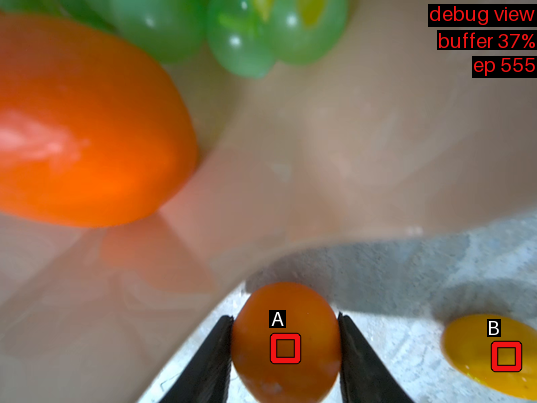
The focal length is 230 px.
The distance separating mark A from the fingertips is 2.2 cm.
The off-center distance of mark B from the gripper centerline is 7.8 cm right.
